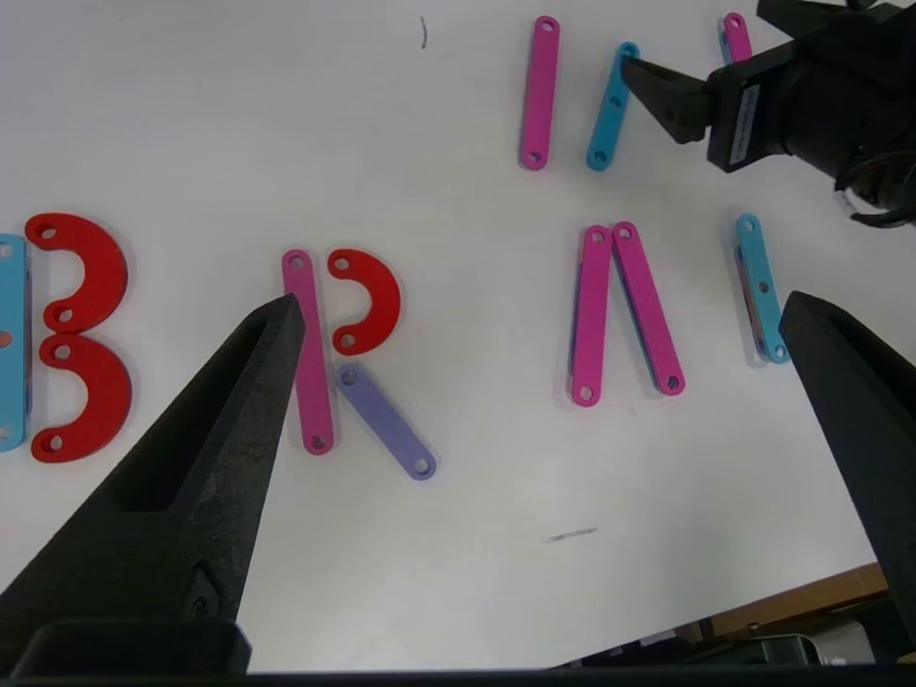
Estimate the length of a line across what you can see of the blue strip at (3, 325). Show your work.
True size ~ 12.1 cm
Opposite edges: (2, 451), (5, 234)
Apparent size = sqrt((5 - 2)**2 + (451 - 234)**2) = 217 px
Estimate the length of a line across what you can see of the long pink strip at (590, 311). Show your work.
True size ~ 13.2 cm
Opposite edges: (583, 405), (597, 226)
Apparent size = sqrt((597 - 583)**2 + (405 - 226)**2) = 180 px
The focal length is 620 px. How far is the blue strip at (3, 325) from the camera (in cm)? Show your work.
Distance = focal length * true size / apparent size = 620 * 12.1 / 217 = 34.6 cm
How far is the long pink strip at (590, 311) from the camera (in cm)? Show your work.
Distance = focal length * true size / apparent size = 620 * 13.2 / 180 = 45.5 cm
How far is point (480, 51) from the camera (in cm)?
46.4
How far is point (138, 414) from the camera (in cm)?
35.0
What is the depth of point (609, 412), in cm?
42.4
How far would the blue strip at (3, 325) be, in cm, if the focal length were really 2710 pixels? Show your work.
Distance = focal length * true size / apparent size = 2710 * 12.1 / 217 = 151.1 cm
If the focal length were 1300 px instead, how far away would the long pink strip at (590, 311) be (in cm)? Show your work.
Distance = focal length * true size / apparent size = 1300 * 13.2 / 180 = 95.3 cm
